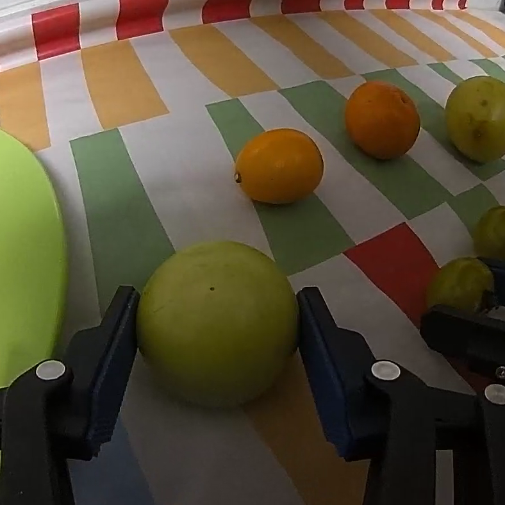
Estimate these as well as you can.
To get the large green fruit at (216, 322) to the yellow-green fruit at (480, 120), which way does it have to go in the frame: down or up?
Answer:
up
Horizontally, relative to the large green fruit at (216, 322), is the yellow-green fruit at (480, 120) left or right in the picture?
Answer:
right
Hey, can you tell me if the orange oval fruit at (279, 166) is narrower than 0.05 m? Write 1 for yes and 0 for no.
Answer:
1
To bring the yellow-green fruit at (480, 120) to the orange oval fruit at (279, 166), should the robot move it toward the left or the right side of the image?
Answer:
left
